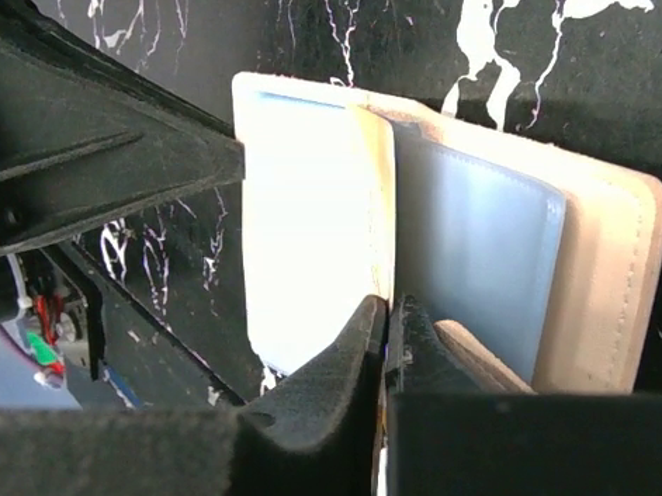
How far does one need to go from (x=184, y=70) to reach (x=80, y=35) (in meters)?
0.092

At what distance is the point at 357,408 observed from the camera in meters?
0.082

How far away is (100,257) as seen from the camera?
0.355 meters

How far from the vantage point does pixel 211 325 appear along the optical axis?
0.916ft

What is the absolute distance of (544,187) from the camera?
12.7 cm

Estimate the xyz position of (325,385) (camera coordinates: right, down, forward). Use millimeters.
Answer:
(0, 20, 89)

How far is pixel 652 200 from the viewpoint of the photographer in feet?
0.372

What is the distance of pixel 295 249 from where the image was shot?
20.1 centimetres

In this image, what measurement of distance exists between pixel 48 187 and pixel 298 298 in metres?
0.085

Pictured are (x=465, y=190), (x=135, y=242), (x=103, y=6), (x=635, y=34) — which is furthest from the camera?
(x=135, y=242)

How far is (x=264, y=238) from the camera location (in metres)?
0.211

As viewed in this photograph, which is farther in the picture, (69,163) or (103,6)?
(103,6)

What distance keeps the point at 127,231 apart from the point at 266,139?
0.489 ft

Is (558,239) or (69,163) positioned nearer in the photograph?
(558,239)

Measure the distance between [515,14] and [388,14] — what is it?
0.129ft

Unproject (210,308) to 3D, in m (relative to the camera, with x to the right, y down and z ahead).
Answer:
(-0.051, 0.026, 0.277)

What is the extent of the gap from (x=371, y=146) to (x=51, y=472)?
0.137m

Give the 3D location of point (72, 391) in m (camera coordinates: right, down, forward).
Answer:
(-0.178, 0.100, 0.458)

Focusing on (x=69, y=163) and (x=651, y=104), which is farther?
(x=69, y=163)

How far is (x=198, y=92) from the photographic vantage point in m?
0.240

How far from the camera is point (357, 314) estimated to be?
12.8 cm

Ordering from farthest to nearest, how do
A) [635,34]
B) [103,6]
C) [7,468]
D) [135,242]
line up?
[135,242]
[103,6]
[635,34]
[7,468]

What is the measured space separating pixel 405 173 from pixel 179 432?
13.1cm
